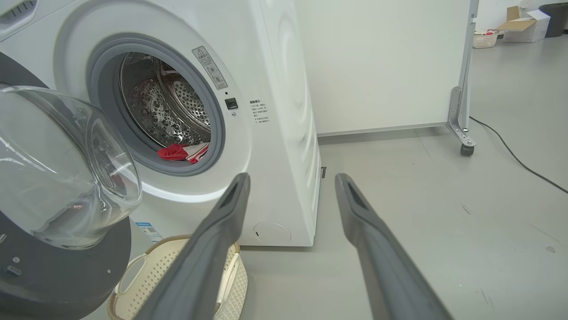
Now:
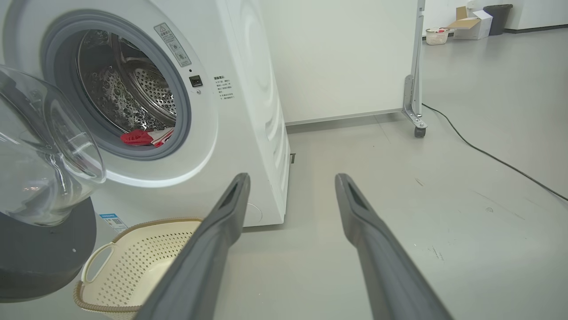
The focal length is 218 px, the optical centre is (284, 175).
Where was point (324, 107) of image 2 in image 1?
[359, 119]
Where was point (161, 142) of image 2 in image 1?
[196, 159]
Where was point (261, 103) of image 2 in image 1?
[295, 122]
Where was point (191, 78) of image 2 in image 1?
[226, 100]
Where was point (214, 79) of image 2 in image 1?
[250, 103]
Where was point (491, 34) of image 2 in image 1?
[547, 36]
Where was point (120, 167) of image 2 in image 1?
[157, 181]
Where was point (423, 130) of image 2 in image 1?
[471, 148]
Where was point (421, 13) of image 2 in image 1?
[473, 20]
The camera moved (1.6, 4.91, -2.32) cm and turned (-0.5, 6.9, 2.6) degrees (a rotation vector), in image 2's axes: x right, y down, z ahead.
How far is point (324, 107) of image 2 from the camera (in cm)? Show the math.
Match in image 1: (359, 119)
Lens distortion: small
Without the rotation = (359, 119) rotated by (0.5, -6.9, -2.6) degrees = (328, 116)
Parallax in y = 116 - 107 = 9 px, too small to triangulate
Depth ≈ 102.3 cm
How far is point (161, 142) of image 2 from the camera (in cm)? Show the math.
Match in image 1: (196, 159)
Lens distortion: small
Without the rotation = (196, 159) rotated by (0.5, -6.9, -2.6) degrees = (163, 161)
Parallax in y = 161 - 142 = 19 px
Pixels from centre = 161 - 175 = -14 px
Depth = (focal length * move down - pixels from centre * move ahead) / parallax = (218 * 4.91 - (-14) * (-2.32)) / 19 = (1070.38 - 32.48) / 19 = 1037.9 / 19 = 54.6 cm
